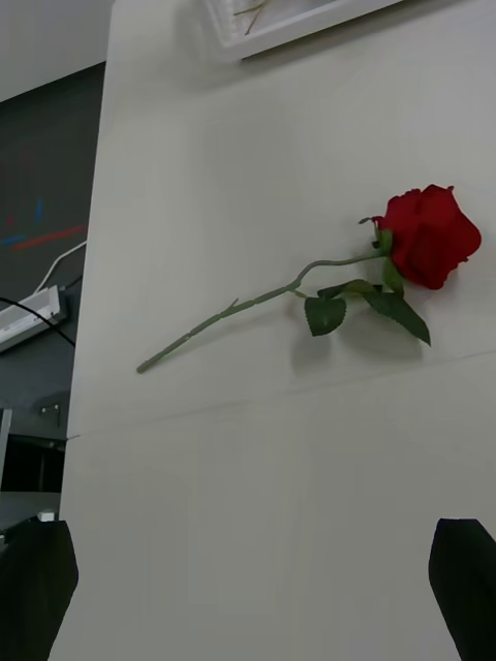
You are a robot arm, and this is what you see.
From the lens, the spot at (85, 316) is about 0.440 metres away.
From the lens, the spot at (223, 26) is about 0.578 metres away.
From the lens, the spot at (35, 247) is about 1.681 metres away.
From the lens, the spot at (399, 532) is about 0.270 metres away.
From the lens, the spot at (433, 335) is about 0.322 metres away.
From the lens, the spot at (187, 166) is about 0.502 metres away.
